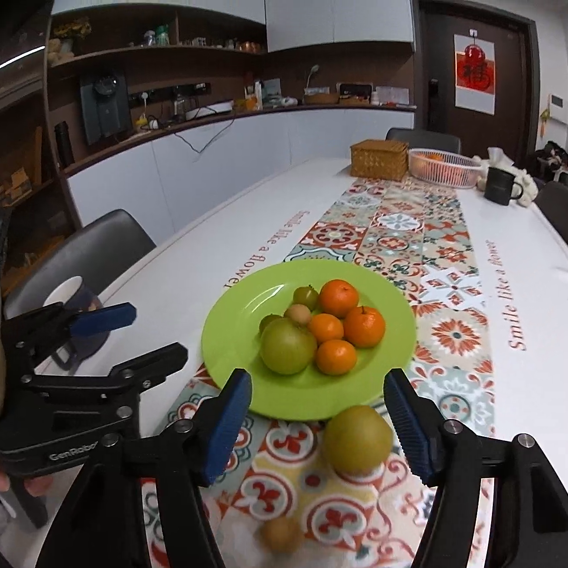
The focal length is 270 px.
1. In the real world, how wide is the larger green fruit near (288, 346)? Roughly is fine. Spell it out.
Forty-seven millimetres
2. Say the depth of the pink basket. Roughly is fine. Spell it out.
Six hundred sixty-six millimetres
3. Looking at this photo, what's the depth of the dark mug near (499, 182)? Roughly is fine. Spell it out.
Five hundred sixty-eight millimetres
